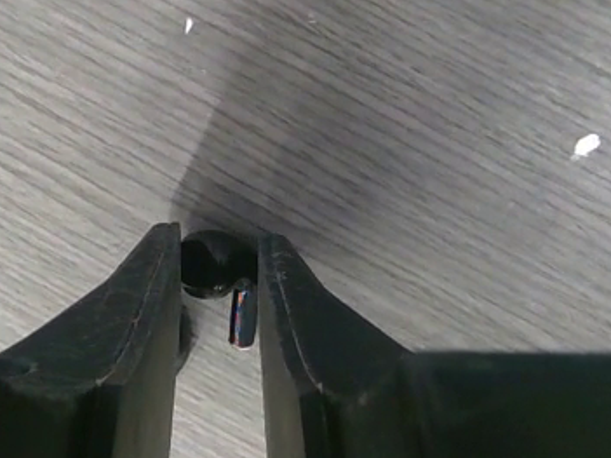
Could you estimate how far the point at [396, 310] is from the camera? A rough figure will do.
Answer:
155 mm
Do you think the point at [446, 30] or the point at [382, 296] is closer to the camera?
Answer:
the point at [446, 30]
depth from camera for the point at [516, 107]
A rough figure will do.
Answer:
132 mm
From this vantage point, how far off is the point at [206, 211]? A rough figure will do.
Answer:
151 mm
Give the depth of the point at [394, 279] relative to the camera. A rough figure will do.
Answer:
152 mm
